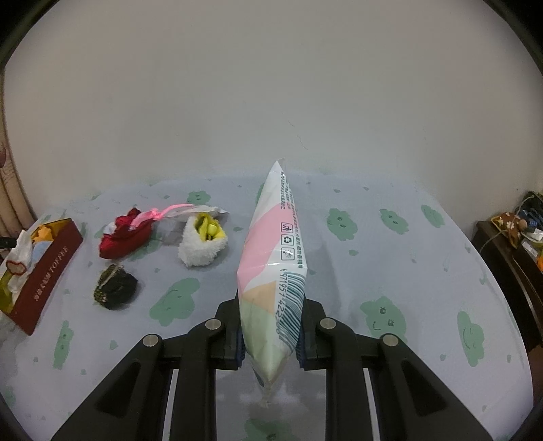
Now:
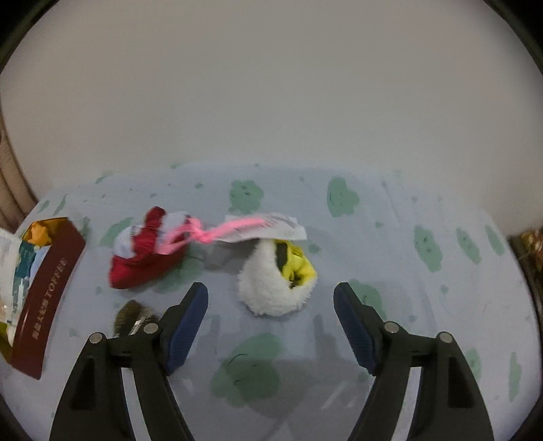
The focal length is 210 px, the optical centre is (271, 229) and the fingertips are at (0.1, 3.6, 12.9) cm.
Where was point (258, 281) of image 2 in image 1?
[184, 239]
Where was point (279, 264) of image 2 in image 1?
[196, 227]
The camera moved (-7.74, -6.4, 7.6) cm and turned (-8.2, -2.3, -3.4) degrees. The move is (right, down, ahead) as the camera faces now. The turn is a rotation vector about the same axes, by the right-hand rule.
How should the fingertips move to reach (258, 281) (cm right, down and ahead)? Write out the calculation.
Match in image 1: (184, 239)
Lens distortion: small
Corrected for the turn = (184, 239) rotated by (8.2, 2.3, 3.4) degrees = (194, 204)
Shift in y = 204 - 281 = -77 px
Pixels from centre = 204 - 229 = -25 px
Depth = (focal length * move down - pixels from centre * move ahead) / shift = (210 * (-6.4) - (-25) * 7.6) / (-77) = (-1344 - (-190)) / (-77) = -1154 / (-77) = 15.0 cm
Right of the camera = (x - centre x) * depth / focal length = (258 - 271) * 15.0 / 210 = -0.9 cm
Down from the camera = (y - centre y) * depth / focal length = (281 - 229) * 15.0 / 210 = 3.7 cm
From the fingertips = (right, down, depth) - fingertips = (-0.9, 3.7, 15.0) - (0.1, 3.6, 12.9) = (-1.0, 0.1, 2.1) cm
Is that point where the fingertips would close? no
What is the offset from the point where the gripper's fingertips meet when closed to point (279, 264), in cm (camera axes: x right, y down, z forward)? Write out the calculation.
Match in image 1: (196, 227)
Lens distortion: small
Corrected for the turn = (196, 227) rotated by (8.2, 2.3, 3.4) degrees = (206, 193)
Shift in x = 206 - 279 = -73 px
Pixels from centre = 206 - 271 = -65 px
Depth = (focal length * move right - pixels from centre * move ahead) / shift = (210 * (-7.74) - (-65) * 7.6) / (-73) = (-1625.4 - (-494)) / (-73) = -1131.4 / (-73) = 15.5 cm
Right of the camera = (x - centre x) * depth / focal length = (279 - 271) * 15.5 / 210 = 0.6 cm
Down from the camera = (y - centre y) * depth / focal length = (264 - 229) * 15.5 / 210 = 2.6 cm
From the fingertips = (right, down, depth) - fingertips = (0.6, 2.6, 15.5) - (0.1, 3.6, 12.9) = (0.5, -1.0, 2.6) cm
Is that point where the fingertips would close? no
